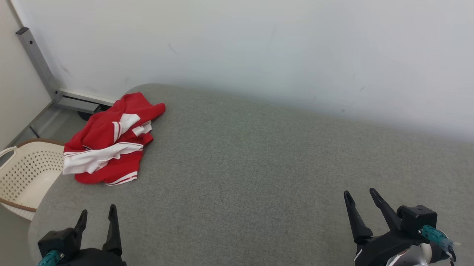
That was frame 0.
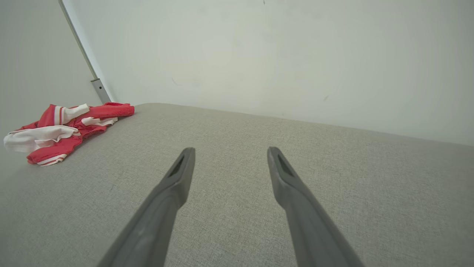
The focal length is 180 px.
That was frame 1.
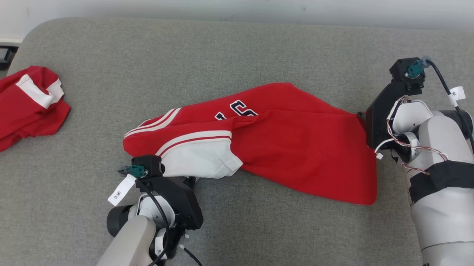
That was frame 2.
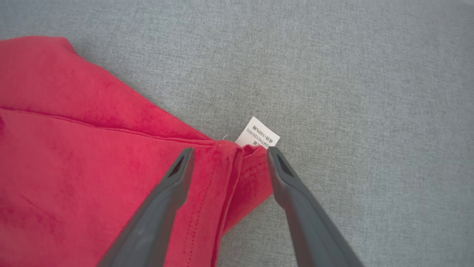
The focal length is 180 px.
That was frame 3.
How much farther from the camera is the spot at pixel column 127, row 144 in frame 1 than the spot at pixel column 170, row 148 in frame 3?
25.3 cm

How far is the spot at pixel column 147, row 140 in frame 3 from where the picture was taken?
11.8 cm

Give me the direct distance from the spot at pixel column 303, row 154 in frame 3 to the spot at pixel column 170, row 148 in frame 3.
9.5 cm

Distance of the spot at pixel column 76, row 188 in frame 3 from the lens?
11.5 cm

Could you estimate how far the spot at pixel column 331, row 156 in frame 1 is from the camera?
28.8 cm

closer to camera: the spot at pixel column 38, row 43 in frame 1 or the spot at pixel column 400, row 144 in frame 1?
the spot at pixel column 400, row 144 in frame 1

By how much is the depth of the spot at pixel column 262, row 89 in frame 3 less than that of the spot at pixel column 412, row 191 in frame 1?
7.9 cm

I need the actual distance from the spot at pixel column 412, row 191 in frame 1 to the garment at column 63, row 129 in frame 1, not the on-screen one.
61.8 cm

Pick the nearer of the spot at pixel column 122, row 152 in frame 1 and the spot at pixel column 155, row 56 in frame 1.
the spot at pixel column 122, row 152 in frame 1

